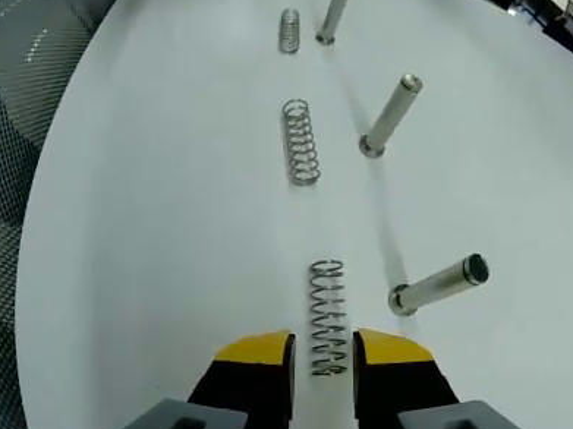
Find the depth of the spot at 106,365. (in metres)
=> About 0.105 m.
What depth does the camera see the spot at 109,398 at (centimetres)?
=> About 9.9 cm.
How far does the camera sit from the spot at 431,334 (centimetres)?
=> About 13.5 cm.
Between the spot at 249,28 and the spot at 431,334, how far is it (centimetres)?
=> About 25.4 cm.
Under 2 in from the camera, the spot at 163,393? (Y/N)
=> N.
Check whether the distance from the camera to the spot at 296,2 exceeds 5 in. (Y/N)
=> Y.
